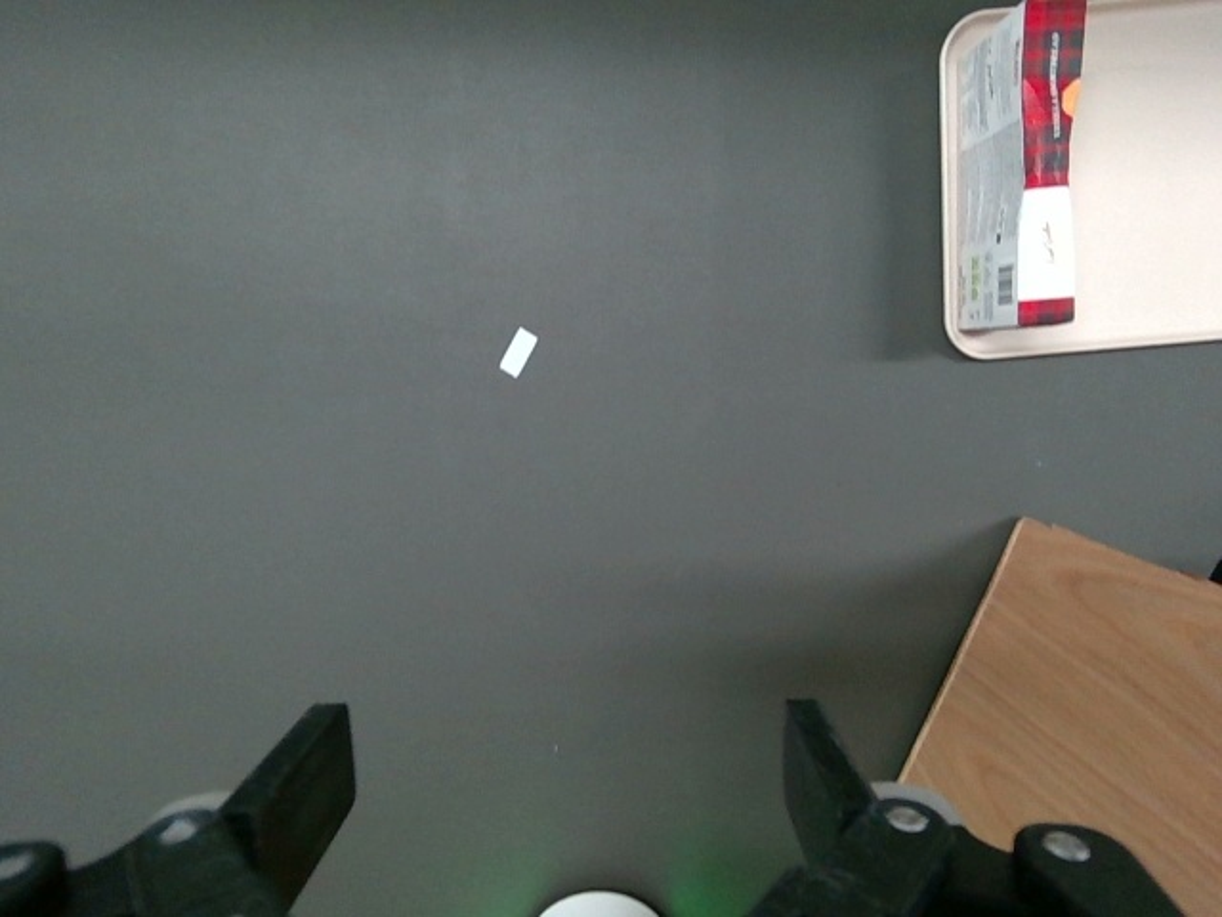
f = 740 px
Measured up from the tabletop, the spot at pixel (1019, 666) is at three inches.
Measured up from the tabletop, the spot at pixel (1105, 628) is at six inches.
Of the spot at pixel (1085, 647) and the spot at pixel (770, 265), the spot at pixel (770, 265) is lower.
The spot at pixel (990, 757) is four inches above the tabletop.
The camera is twenty-four inches above the tabletop.
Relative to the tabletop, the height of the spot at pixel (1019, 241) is four inches.
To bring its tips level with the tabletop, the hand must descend eighteen inches.
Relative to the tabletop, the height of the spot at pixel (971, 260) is one inch.
